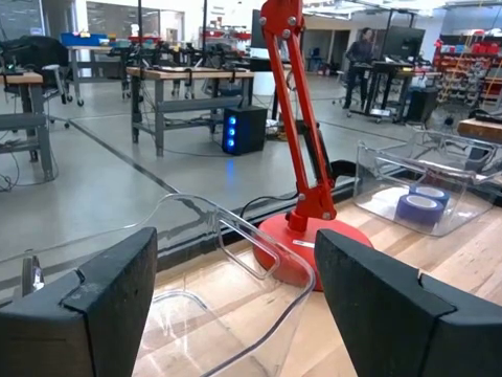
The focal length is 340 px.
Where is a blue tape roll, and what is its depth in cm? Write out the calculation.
Location: (418, 208)
Endpoints: (417, 224), (422, 195)
Size in pixels = √((422 - 417)² + (224 - 195)²) = 29 px
Physical size ≈ 4.7 cm
Depth = focal length × physical size / size in pixels = 340 × 4.7 / 29 = 55.1 cm
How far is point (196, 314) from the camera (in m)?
0.328
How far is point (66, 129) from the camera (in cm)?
420.8
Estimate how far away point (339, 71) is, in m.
4.793
